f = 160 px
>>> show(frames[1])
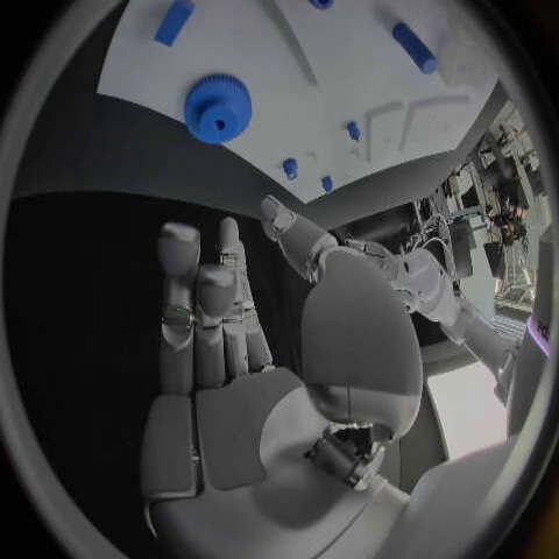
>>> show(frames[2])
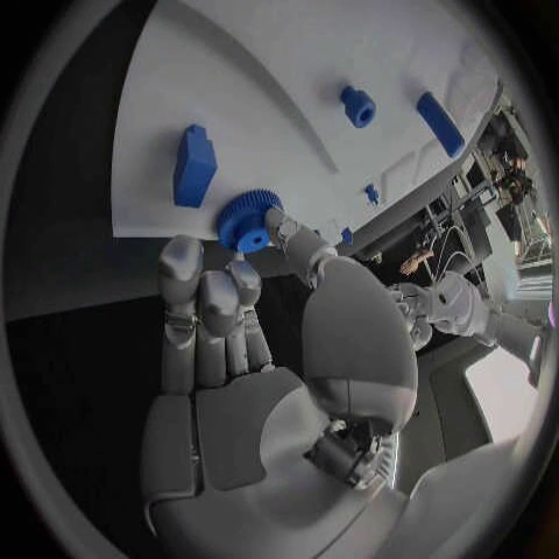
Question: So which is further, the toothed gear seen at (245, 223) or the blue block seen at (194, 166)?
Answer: The toothed gear.

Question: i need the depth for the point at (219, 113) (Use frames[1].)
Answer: About 0.094 meters.

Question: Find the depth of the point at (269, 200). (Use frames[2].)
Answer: About 0.112 meters.

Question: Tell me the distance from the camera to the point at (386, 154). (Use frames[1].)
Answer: About 0.203 meters.

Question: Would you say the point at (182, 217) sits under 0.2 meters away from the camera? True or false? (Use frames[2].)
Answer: True.

